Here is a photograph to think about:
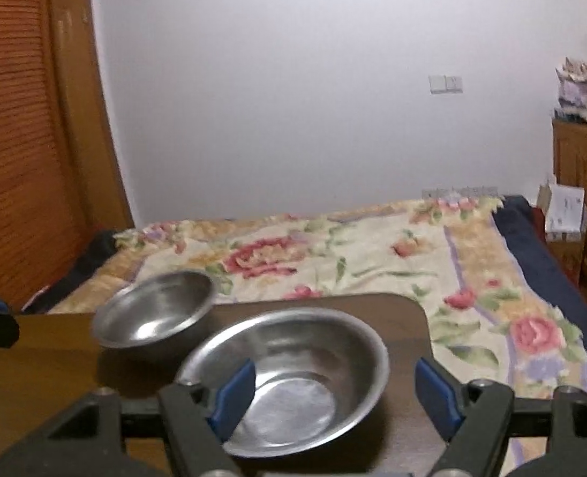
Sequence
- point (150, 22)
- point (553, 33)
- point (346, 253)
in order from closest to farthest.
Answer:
point (346, 253), point (553, 33), point (150, 22)

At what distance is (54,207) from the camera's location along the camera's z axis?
1170mm

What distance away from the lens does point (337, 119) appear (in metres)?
1.90

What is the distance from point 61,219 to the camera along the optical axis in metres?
1.20

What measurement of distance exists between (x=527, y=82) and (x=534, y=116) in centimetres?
18.0

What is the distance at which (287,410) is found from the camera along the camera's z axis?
0.23 metres

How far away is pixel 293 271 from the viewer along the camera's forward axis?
1016 millimetres

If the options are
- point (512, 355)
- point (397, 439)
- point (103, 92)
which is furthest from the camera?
point (103, 92)

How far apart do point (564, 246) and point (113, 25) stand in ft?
8.62

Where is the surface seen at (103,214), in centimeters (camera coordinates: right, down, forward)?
(-108.1, -15.1, 206.7)

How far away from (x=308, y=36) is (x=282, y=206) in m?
0.90

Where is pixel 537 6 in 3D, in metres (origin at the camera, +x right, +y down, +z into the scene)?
(1.146, -1.193, 1.430)

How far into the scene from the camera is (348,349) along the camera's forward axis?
0.23 meters

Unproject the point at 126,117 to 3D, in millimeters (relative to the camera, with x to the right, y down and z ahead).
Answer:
(-993, -719, 2117)

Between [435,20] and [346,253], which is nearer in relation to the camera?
[346,253]

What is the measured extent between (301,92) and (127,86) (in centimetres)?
103.1

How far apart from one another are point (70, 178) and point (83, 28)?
124.6 centimetres

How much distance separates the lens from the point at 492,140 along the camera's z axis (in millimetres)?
1757

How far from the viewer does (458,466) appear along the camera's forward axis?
0.05 metres

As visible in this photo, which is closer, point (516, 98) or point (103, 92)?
point (516, 98)

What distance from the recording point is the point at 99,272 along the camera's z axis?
1150mm

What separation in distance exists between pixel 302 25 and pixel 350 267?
1.36 m

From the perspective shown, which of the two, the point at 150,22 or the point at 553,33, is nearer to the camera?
the point at 553,33
